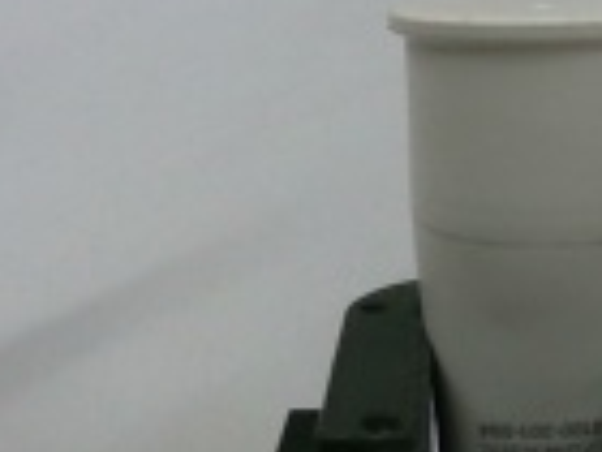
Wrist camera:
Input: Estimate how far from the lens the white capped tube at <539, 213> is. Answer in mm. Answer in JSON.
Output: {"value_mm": 75}
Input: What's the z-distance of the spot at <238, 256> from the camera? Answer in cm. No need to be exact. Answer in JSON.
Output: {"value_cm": 23}
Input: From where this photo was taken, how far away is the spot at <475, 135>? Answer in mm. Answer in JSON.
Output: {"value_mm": 77}
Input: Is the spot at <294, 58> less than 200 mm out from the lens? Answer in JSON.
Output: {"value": false}
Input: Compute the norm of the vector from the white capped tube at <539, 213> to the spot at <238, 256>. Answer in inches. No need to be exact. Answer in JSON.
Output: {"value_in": 6}
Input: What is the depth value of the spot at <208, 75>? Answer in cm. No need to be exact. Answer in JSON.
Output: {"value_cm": 29}
